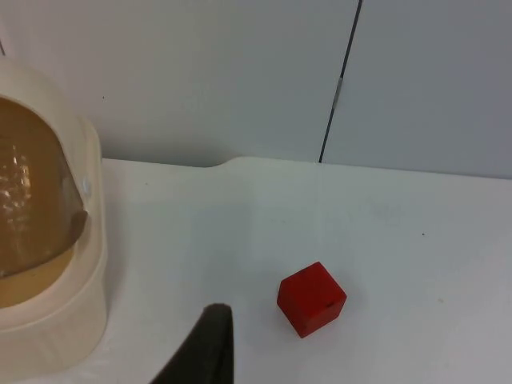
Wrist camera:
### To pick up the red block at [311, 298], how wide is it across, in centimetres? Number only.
6.8

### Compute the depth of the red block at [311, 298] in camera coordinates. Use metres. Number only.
0.499

